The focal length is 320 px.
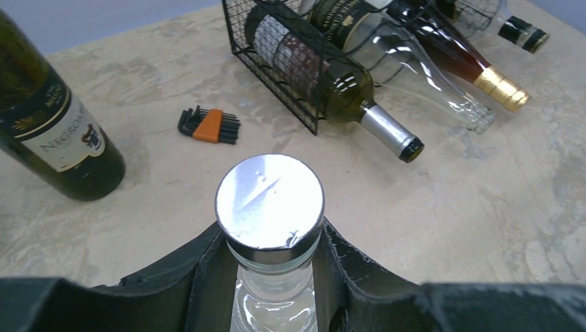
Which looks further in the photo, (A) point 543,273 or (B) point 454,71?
(B) point 454,71

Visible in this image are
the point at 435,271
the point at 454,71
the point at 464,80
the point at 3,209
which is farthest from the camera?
the point at 464,80

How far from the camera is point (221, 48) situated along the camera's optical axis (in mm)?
492

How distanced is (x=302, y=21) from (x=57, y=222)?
14.50 inches

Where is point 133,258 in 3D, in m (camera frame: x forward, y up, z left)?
(0.319, -0.095, 0.163)

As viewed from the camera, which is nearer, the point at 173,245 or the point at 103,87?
the point at 173,245

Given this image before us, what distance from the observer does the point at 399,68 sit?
1.277 ft

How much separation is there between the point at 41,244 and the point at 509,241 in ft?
1.63

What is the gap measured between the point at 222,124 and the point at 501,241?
349 millimetres

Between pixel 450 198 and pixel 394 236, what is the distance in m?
0.09

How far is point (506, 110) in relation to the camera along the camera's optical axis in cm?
43.4

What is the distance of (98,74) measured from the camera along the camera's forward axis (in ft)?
1.50

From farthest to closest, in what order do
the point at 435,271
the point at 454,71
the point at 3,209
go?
the point at 454,71, the point at 3,209, the point at 435,271

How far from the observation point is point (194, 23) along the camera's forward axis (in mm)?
526

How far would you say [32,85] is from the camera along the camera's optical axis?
0.769 feet

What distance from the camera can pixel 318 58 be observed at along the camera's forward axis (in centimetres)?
36.4

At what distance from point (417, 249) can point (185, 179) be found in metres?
0.27

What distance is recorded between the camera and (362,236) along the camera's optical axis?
337 millimetres

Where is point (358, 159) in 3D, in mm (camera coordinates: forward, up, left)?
(388, 8, -80)

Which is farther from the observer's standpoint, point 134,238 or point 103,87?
point 103,87

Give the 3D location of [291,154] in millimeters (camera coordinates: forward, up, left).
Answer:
(390, 14, 1)

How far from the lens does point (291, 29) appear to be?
1.278 ft
